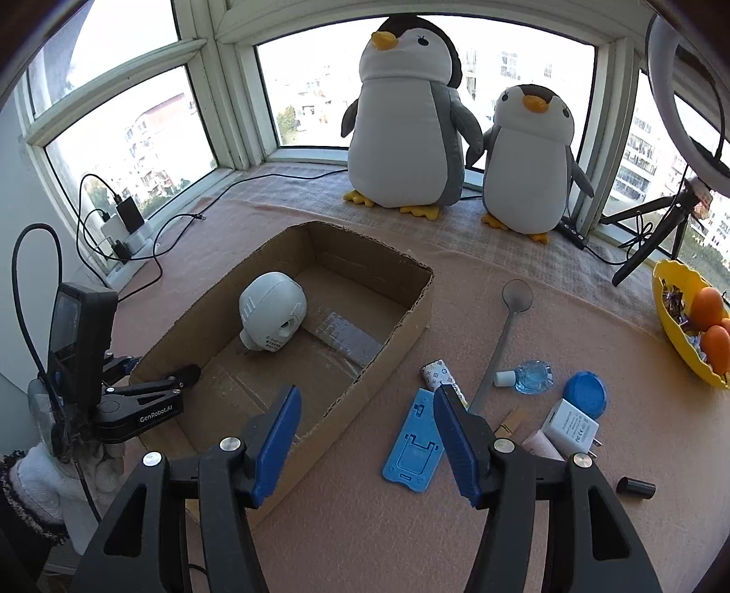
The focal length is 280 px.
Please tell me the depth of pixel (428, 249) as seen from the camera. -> About 33.4 cm.
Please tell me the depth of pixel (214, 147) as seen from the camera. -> About 51.7 cm.
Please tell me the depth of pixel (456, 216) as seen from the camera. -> About 37.7 cm.
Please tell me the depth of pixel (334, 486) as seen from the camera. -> About 18.8 cm.
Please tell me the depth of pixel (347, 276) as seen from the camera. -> About 30.9 cm.
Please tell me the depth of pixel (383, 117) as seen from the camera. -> About 29.9 cm.
